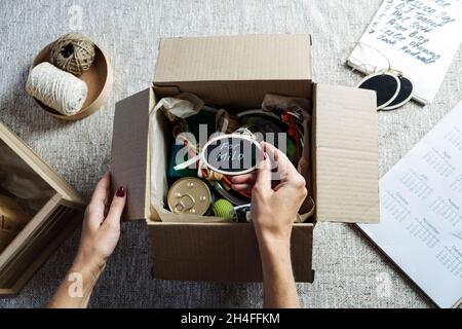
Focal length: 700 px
What is the maximum extent of the jute twine spool located at (56, 88)? Round it.
=> It measures roughly 4 inches.
How wide is the metal tin can located at (190, 196), so I know how far to open the claw? Round it.
=> About 3 inches across.
Given the black oval tag located at (231, 154) and the wooden bowl located at (92, 81), return the one farther from the camera.
=> It's the wooden bowl.
I need the width of the wooden bowl located at (92, 81). Round it.
=> About 6 inches.
2 inches of clearance, enough for the jute twine spool located at (56, 88)? Yes or no?
=> No
Measure longest side of the black oval tag located at (231, 154). Round it.
=> About 3 inches.
